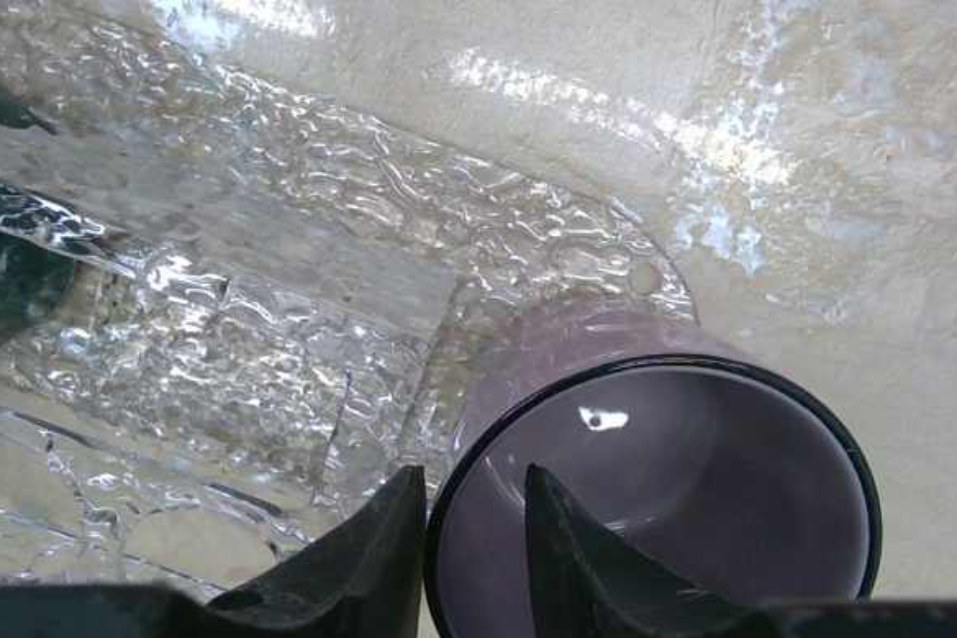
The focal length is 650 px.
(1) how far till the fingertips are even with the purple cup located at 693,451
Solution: 0.022 m.
